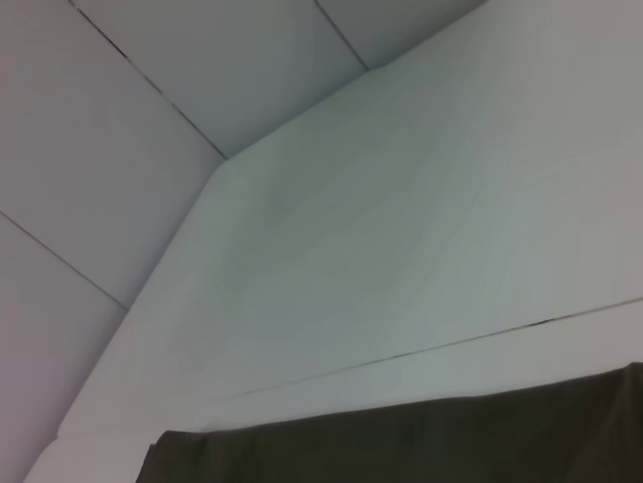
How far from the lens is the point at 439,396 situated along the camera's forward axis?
1.306 feet

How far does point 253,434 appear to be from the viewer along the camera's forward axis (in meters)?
0.51

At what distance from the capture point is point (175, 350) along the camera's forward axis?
74.8cm

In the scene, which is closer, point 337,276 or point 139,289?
point 337,276

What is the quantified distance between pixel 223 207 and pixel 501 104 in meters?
0.53

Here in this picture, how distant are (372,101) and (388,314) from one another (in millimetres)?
461

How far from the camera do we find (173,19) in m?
1.02

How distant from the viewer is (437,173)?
1.974 ft

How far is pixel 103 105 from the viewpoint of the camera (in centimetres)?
105.6

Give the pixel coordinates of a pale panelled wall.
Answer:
(151, 151)

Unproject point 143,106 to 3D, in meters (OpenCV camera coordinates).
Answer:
(-0.334, -0.251, 1.115)

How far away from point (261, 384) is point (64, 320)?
0.49 meters

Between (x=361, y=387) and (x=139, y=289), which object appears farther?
(x=139, y=289)

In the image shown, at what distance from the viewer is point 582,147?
18.81 inches

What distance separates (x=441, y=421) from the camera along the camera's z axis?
15.01 inches

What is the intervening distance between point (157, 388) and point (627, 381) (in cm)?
53.5

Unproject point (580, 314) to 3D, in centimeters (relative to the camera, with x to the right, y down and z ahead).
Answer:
(15.3, 4.2, 37.2)
